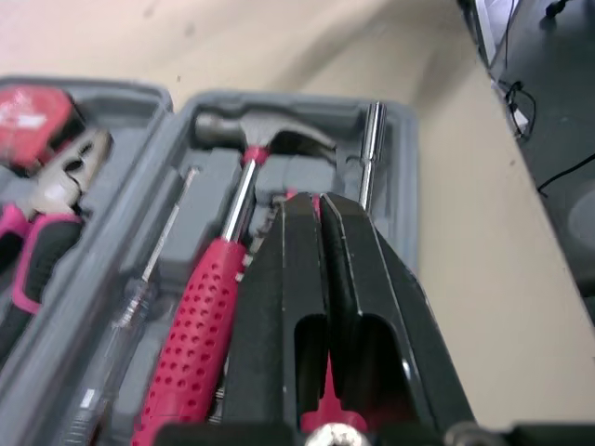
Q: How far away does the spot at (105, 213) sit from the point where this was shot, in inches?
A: Roughly 6.0 in
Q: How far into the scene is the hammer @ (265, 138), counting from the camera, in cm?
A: Roughly 18.1 cm
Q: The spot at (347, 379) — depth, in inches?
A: Roughly 2.5 in
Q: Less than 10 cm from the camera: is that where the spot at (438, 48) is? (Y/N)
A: N
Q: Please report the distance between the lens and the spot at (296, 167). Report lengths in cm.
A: Roughly 17.0 cm
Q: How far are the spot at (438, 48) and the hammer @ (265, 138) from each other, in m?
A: Roughly 0.161 m
